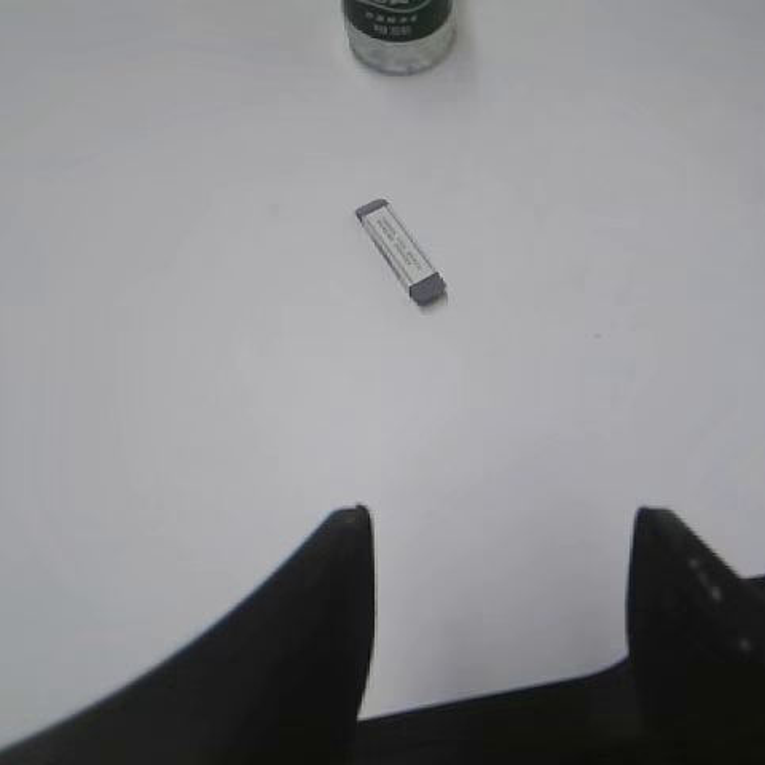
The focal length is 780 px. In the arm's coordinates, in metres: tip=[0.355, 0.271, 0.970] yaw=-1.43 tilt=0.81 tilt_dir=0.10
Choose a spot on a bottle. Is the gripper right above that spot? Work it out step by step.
Bottle: pixel (396, 35)
Spot straight below the gripper: (465, 657)
Gap right in the image ~ -0.042 m
Gap up in the image ~ 0.295 m
Image right, in the arm's axes = (cos(yaw), sin(yaw)) = (cos(-1.43), sin(-1.43)) = (0.140, -0.990)
Image up, in the arm's axes = (-sin(yaw), cos(yaw)) = (0.990, 0.140)
Move = gap right * image right + gap up * image up = -0.042 * (0.140, -0.990) + 0.295 * (0.990, 0.140) = (0.286, 0.083) m
Goal = tip + move = (0.355, 0.271) + (0.286, 0.083) = (0.641, 0.354) m
Length of the move = sqrt(0.286**2 + 0.083**2) = 0.298 m
Lined up (within 0.02 m)? 0.298 >= 0.02, so no
